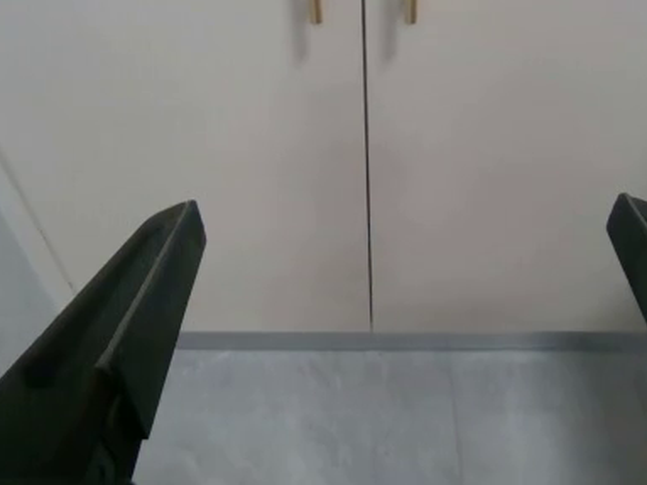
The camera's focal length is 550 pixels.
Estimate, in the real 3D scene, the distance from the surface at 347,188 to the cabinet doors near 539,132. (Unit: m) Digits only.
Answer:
0.219
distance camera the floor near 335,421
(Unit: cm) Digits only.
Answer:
85.0
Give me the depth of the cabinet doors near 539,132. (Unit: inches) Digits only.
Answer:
22.3
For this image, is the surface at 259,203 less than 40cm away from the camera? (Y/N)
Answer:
N.
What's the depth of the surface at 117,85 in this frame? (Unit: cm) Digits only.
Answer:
56.5
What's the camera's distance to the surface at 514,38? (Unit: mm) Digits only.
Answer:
499
